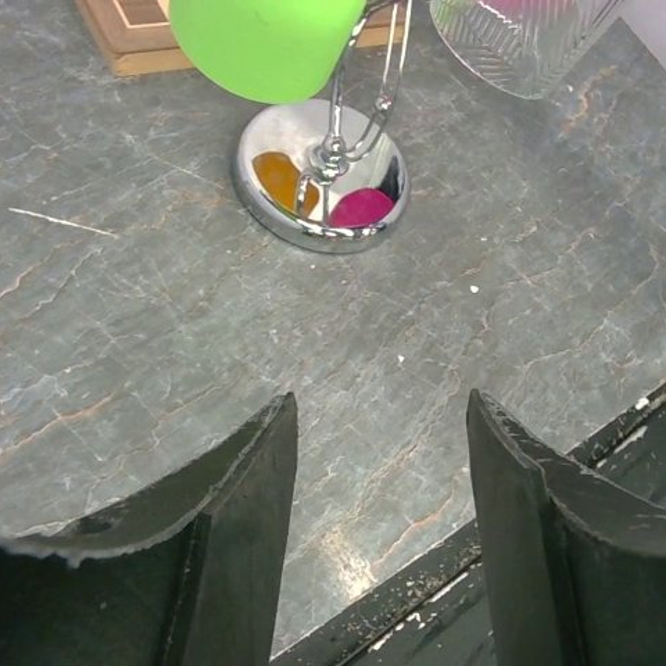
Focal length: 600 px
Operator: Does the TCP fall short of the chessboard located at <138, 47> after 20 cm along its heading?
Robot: Yes
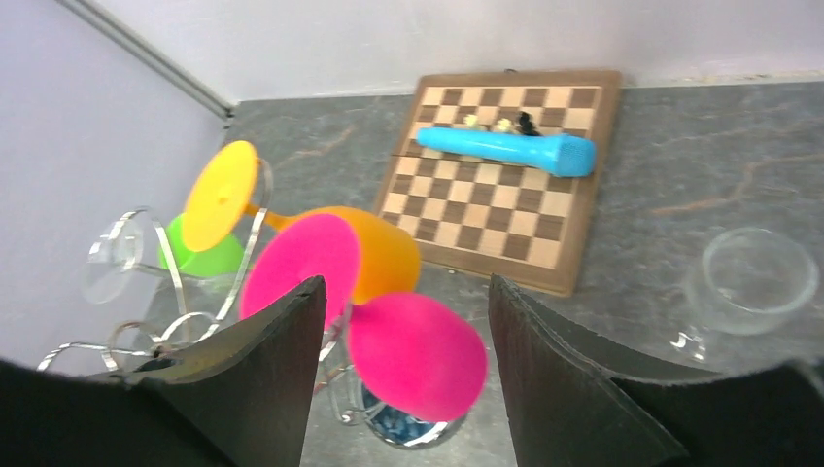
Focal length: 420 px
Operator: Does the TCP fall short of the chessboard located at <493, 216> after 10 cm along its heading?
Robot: Yes
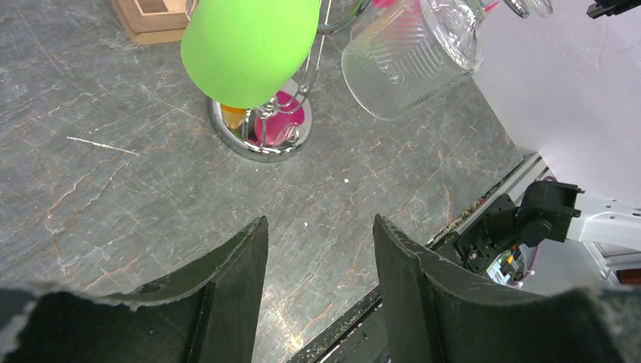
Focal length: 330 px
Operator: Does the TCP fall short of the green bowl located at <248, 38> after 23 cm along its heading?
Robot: No
